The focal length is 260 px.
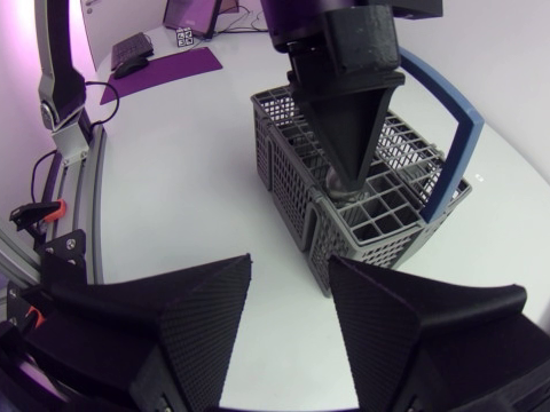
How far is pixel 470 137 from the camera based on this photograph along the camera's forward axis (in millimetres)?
118

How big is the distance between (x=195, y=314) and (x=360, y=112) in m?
0.12

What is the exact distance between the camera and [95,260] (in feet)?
0.86

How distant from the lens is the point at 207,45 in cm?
78.2

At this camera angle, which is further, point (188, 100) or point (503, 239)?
point (188, 100)

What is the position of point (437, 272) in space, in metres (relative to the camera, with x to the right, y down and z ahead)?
(0.198, 0.086, 0.270)

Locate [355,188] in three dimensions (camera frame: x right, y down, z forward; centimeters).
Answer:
(5.2, -1.1, 16.1)

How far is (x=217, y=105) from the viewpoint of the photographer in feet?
1.63

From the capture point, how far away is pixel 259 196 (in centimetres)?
34.7

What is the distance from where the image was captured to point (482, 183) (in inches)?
14.48

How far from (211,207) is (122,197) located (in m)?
0.15

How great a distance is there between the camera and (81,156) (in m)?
0.34

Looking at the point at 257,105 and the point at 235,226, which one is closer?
the point at 257,105

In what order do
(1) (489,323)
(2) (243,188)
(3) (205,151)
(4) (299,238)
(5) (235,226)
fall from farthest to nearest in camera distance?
(3) (205,151)
(2) (243,188)
(5) (235,226)
(4) (299,238)
(1) (489,323)

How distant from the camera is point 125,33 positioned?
5.405 ft

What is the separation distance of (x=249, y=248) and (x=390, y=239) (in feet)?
0.57

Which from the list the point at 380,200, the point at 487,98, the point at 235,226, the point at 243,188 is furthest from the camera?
the point at 487,98

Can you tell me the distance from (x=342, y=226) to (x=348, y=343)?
3.86 inches

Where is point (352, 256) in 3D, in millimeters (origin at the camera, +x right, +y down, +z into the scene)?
(53, 36, 172)

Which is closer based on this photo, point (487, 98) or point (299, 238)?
point (299, 238)

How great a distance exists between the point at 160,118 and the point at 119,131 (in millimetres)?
94

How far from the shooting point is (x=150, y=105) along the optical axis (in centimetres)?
50.8

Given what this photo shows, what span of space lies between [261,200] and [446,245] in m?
0.26
